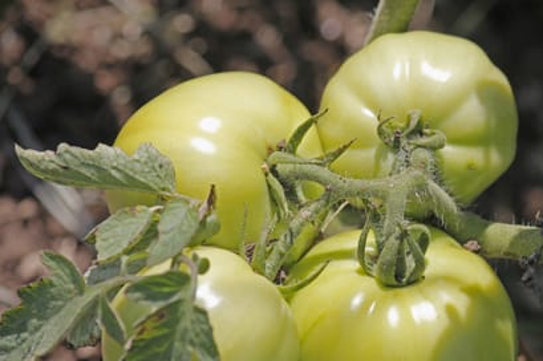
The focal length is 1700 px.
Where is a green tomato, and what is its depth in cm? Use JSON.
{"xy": [218, 144], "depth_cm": 58.3}
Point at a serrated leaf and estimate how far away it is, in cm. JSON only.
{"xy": [102, 167], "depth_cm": 52.5}
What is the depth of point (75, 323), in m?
0.510
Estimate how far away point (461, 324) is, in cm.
56.3
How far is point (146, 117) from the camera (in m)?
0.595
